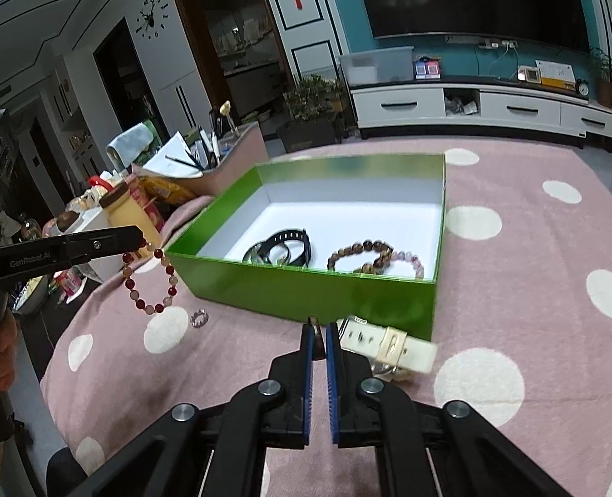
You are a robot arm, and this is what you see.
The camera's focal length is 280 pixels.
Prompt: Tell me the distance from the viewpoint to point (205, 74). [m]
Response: 2.18 m

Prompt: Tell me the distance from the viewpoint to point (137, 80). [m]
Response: 3.13 m

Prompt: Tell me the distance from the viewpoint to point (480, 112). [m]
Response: 1.37 m

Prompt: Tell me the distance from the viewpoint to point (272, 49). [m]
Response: 3.23 m

